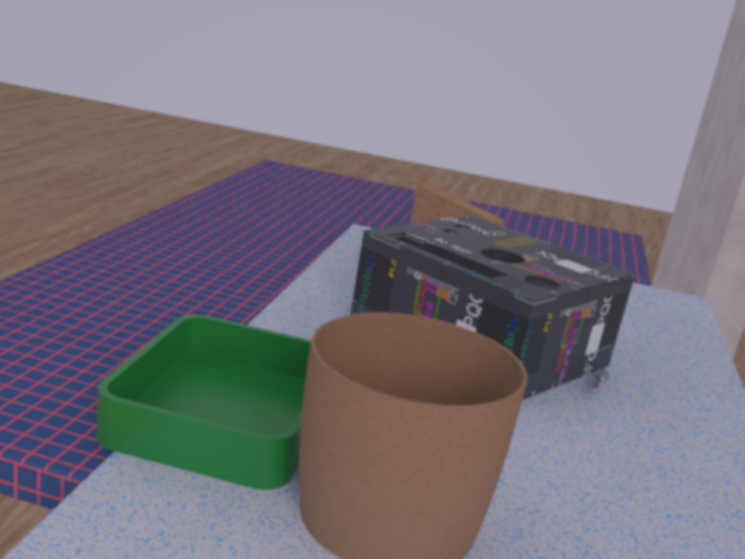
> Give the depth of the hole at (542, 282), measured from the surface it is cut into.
4 mm
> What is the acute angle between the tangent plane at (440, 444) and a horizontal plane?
89°
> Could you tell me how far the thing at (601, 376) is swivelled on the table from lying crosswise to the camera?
68°
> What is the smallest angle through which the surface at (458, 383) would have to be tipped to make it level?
88°
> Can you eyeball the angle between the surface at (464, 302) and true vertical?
0°
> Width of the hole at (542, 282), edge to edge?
26 mm
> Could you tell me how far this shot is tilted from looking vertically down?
71°
